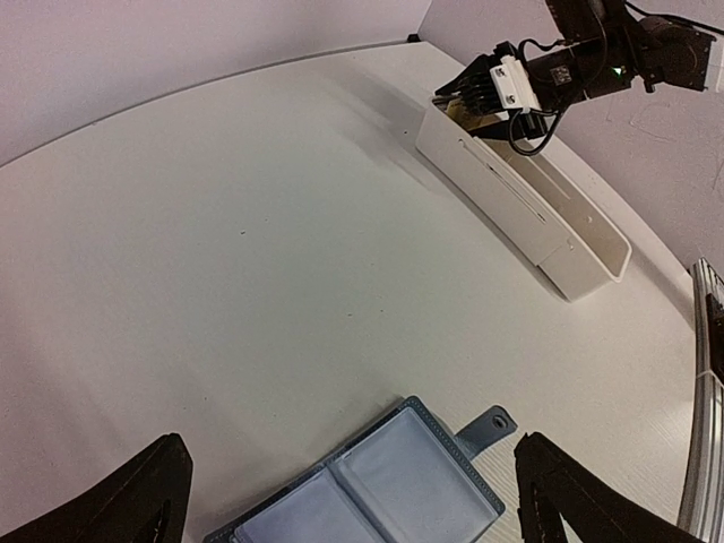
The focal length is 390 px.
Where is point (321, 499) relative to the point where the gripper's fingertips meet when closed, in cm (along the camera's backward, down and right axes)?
(-10.0, 8.2, -1.6)

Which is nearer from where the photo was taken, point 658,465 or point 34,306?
point 34,306

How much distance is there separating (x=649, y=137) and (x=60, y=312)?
83.1 cm

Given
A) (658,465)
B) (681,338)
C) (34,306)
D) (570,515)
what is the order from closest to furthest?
(570,515) → (34,306) → (658,465) → (681,338)

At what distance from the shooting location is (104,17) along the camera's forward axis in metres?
0.249

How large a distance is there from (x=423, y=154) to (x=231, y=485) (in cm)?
36.5

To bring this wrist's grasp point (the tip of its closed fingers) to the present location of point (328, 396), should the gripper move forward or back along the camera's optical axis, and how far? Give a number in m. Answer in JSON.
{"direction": "forward", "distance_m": 0.140}

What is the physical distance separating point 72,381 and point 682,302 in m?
0.766

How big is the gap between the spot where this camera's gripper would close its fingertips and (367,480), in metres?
0.139

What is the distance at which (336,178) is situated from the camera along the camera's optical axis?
0.350m

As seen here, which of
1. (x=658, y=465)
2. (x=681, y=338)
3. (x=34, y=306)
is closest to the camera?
(x=34, y=306)

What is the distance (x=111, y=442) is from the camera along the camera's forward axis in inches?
6.82

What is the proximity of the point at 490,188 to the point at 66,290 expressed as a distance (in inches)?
14.86

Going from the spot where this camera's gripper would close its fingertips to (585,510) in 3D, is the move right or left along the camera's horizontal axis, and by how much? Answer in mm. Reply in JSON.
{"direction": "right", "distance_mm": 49}

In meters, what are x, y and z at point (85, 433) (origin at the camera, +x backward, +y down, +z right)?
(-0.170, 0.097, -0.152)

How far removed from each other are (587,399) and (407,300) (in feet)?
0.656

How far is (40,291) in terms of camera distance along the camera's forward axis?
0.203m

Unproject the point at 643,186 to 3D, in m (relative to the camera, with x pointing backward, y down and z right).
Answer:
(-0.565, -0.147, 0.543)

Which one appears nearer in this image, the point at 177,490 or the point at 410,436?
the point at 177,490

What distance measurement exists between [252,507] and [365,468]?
0.072 m

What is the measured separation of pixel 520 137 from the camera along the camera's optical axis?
34.5 centimetres

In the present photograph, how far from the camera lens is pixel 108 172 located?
10.77 inches

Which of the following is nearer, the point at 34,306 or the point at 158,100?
the point at 34,306

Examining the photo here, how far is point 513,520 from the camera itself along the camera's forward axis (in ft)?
0.705

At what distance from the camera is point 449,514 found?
0.205 metres

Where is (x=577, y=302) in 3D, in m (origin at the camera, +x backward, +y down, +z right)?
(-0.365, 0.040, 0.244)

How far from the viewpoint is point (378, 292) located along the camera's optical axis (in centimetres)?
29.2
